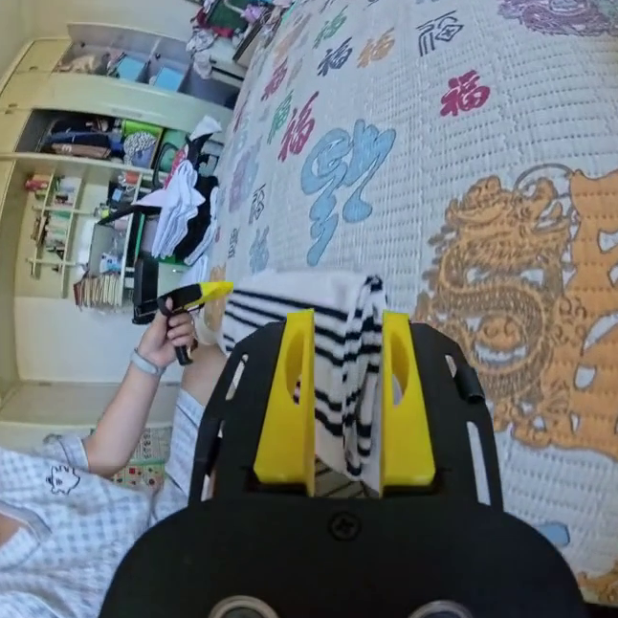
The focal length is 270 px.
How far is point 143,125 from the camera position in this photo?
1.883 meters

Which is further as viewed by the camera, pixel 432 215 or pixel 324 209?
pixel 324 209

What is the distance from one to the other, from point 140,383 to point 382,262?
0.475 m

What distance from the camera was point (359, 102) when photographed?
25.2 centimetres

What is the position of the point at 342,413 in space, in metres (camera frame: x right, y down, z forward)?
(0.023, 0.078, 0.191)

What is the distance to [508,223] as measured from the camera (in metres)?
0.124

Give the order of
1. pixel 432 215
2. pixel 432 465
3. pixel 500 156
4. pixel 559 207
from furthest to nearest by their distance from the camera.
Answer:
pixel 432 215
pixel 500 156
pixel 559 207
pixel 432 465

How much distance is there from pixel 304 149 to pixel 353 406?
32.9cm

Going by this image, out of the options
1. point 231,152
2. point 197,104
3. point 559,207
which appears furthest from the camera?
point 197,104

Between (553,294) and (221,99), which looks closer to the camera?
(553,294)

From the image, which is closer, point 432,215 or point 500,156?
point 500,156

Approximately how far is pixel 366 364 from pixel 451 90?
0.238 meters

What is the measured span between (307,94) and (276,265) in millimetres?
285

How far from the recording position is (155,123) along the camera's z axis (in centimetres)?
190.1

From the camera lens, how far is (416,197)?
0.187 meters

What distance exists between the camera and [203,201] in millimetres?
716

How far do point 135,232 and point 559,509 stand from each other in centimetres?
279.3

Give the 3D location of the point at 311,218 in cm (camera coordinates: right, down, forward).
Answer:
(0.1, -10.7, 30.8)

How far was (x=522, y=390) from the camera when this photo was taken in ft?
0.369

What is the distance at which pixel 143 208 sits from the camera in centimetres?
124.9

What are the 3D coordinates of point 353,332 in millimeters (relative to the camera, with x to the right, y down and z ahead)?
(32, 17, 192)

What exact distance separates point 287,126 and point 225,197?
334mm

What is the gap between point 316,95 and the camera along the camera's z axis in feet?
1.086
